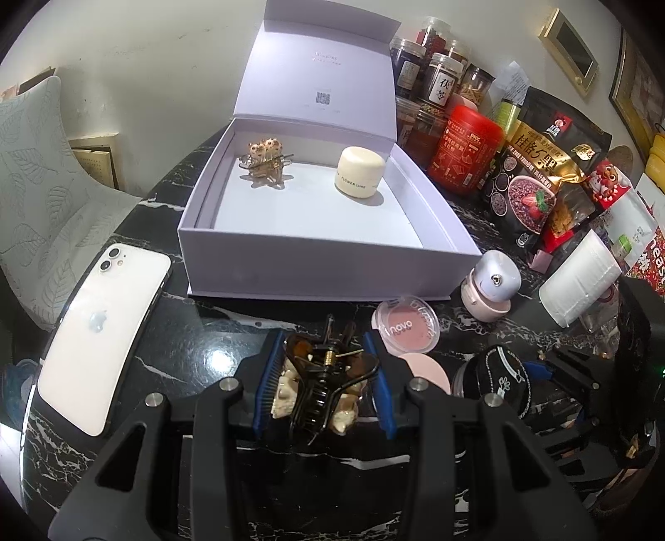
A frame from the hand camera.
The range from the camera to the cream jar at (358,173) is 11 in.
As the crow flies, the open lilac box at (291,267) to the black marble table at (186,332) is 3 in.
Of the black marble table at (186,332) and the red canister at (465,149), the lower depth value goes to the black marble table.
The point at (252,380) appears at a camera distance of 3 in.
